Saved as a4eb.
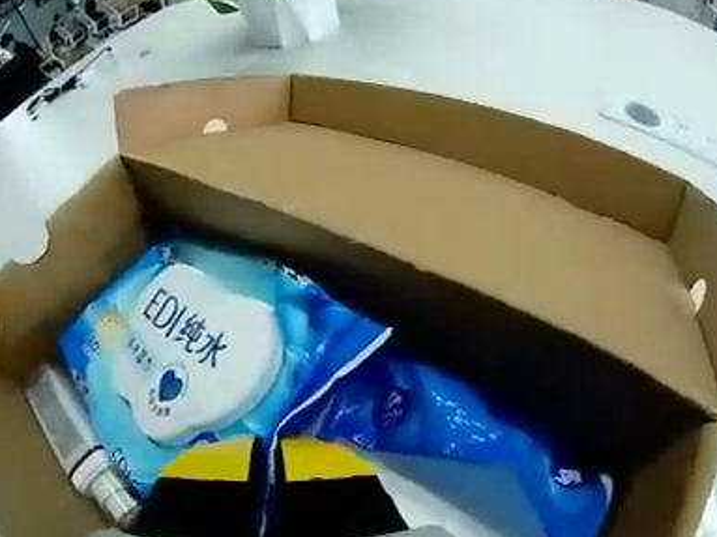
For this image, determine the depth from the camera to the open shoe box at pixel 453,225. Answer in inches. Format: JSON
{"value_in": 5.5}
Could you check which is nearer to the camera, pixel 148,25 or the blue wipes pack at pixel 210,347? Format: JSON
{"value": "blue wipes pack at pixel 210,347"}
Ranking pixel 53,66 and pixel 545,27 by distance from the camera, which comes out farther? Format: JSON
{"value": "pixel 53,66"}
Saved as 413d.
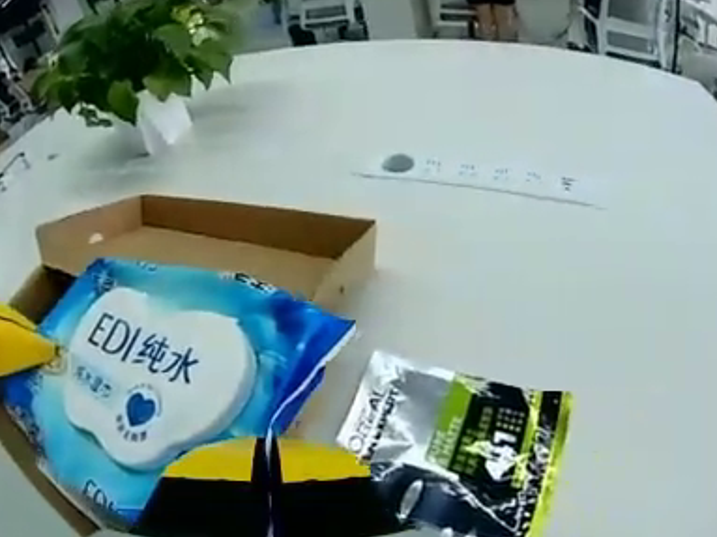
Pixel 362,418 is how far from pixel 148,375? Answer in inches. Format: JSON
{"value_in": 6.7}
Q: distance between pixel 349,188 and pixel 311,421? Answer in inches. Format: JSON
{"value_in": 11.0}
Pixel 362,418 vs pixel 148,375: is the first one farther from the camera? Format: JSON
{"value": true}
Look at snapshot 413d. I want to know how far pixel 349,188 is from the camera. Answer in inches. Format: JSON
{"value_in": 18.1}
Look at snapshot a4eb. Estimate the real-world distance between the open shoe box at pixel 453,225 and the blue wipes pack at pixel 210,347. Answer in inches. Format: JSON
{"value_in": 4.0}
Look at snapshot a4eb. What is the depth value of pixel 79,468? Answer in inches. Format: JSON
{"value_in": 5.3}
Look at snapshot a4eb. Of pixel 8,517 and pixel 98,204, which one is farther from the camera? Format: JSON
{"value": "pixel 98,204"}
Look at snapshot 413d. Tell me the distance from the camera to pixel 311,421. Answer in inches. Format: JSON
{"value_in": 10.7}
